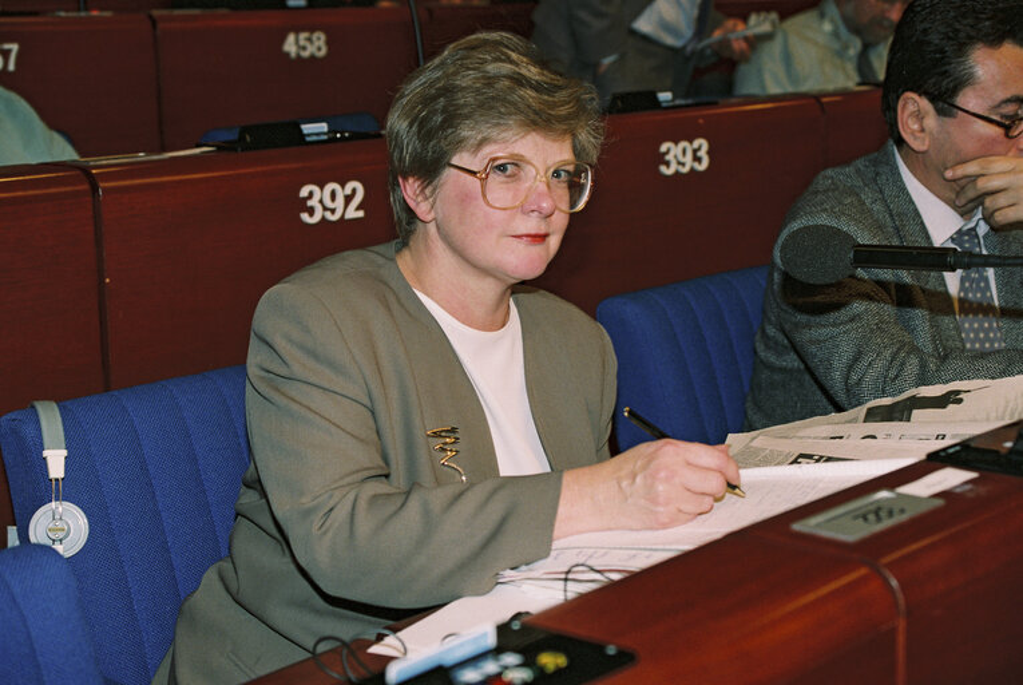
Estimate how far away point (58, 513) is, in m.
1.67
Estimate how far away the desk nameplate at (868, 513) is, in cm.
111.0
